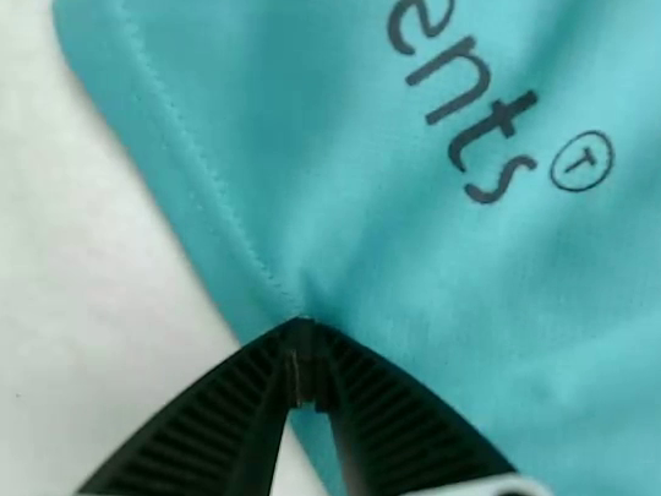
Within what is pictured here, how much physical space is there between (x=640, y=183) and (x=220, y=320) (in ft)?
0.31

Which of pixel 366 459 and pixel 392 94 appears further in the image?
pixel 392 94

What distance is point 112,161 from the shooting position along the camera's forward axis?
0.12m

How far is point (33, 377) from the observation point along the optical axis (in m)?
0.13

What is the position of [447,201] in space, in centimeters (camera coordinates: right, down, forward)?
(2.5, -1.0, 11.7)

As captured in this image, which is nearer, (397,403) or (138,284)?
(397,403)

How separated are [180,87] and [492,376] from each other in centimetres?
9.2

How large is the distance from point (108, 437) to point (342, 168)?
0.09 m

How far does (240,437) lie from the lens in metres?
0.09

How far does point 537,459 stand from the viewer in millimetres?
126

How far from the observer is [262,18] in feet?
0.36

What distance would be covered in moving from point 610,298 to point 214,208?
0.284 feet

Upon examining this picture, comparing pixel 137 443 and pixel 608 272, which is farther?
pixel 608 272

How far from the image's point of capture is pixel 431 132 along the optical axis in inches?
4.51

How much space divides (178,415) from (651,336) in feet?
0.32

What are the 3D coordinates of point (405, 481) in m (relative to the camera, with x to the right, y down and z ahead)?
(0.011, 0.034, 0.080)

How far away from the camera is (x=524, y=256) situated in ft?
0.39

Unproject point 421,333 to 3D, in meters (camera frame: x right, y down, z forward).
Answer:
(0.020, 0.019, 0.123)

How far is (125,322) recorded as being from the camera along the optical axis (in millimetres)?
128

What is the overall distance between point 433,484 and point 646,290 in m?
0.07

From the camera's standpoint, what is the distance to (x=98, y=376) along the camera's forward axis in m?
0.13
